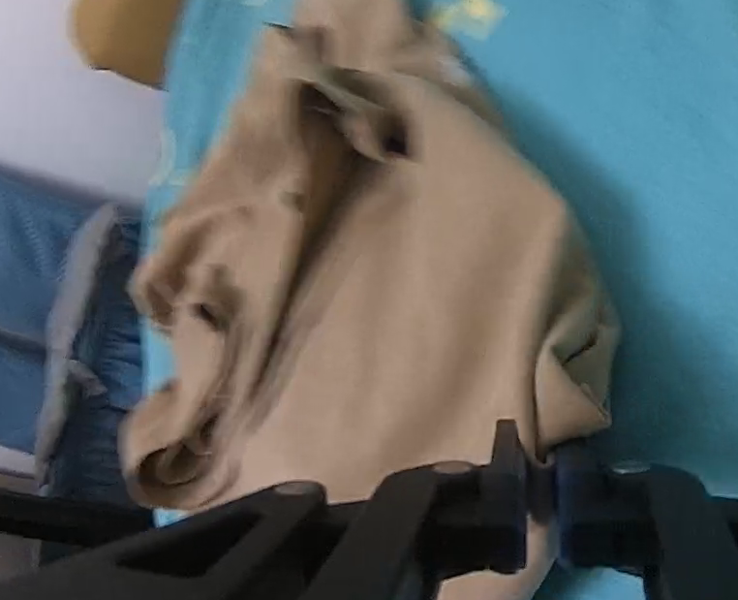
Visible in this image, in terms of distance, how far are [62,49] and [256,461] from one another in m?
1.082

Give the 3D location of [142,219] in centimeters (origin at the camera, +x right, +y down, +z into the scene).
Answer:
(-44.3, -14.8, 134.5)

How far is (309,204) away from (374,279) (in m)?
0.041

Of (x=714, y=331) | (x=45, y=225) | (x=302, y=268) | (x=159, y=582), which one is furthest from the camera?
(x=45, y=225)

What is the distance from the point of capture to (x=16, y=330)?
4.773 ft

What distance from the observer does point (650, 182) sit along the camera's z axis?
0.644ft

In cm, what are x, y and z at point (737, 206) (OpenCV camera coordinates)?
(9.5, -2.4, 16.9)

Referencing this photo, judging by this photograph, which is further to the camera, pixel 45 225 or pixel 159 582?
pixel 45 225

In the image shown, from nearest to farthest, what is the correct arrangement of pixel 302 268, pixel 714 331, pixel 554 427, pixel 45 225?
pixel 554 427 → pixel 714 331 → pixel 302 268 → pixel 45 225

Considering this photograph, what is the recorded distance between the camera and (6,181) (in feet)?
4.084

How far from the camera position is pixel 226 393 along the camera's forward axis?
0.972 feet

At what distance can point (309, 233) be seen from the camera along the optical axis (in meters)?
0.268

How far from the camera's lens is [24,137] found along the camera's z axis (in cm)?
122.3

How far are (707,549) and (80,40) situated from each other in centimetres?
116.1

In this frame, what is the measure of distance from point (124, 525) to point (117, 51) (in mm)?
679

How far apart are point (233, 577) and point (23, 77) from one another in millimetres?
1292

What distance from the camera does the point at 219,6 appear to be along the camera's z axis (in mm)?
748

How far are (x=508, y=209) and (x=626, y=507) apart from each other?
4.72 inches

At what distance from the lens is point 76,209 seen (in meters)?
1.304

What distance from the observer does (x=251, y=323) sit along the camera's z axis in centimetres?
28.8

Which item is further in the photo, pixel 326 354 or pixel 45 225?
pixel 45 225

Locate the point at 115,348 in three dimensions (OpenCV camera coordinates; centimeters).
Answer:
(-40.6, 7.8, 109.6)
